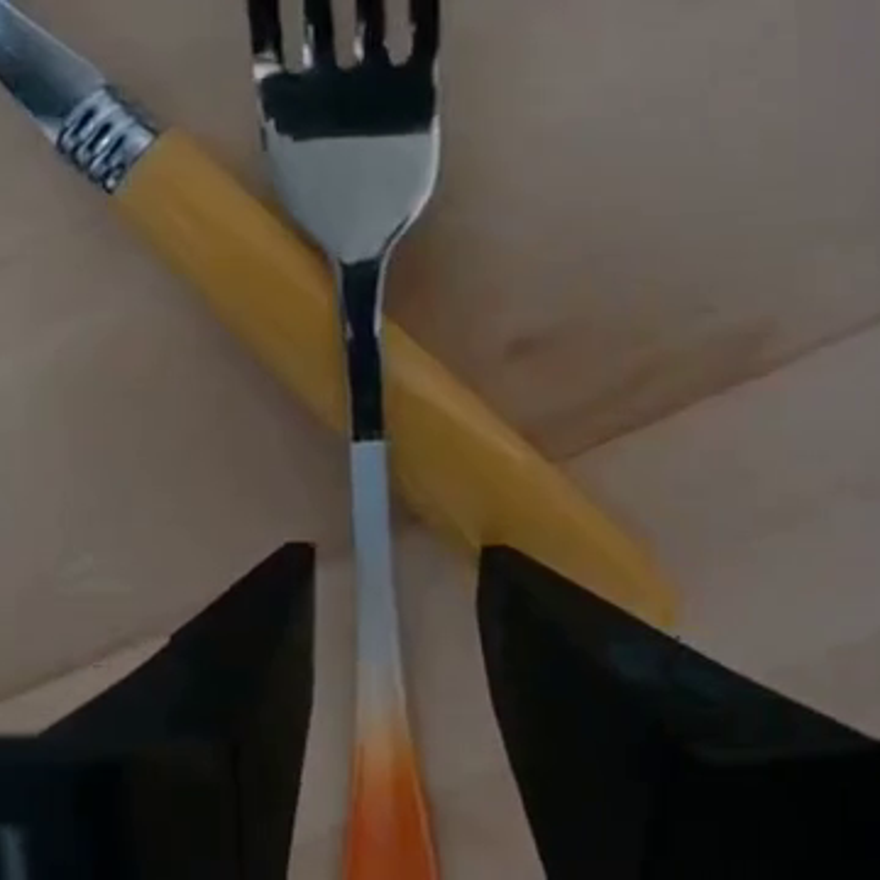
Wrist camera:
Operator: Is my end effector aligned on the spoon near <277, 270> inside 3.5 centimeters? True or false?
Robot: false
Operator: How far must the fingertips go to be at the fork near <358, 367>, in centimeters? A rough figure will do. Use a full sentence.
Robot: The gap between the jaw tips and the fork near <358, 367> is about 3 centimeters.
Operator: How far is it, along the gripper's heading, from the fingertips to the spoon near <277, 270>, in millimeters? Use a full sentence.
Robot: To be level with the spoon near <277, 270>, the gripper must still advance 5 millimeters.
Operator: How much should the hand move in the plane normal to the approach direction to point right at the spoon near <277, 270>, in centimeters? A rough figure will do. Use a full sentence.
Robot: Move the gripper 2 centimeters to the left and 4 centimeters up.
